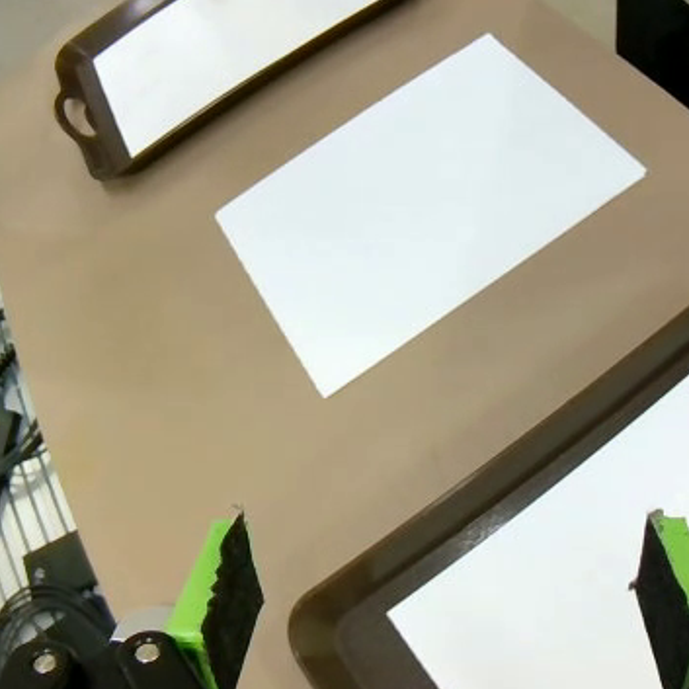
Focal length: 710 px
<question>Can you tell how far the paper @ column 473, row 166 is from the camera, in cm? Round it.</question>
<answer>55 cm from the camera.</answer>
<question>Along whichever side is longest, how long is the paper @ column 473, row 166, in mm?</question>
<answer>I'd say 294 mm.</answer>
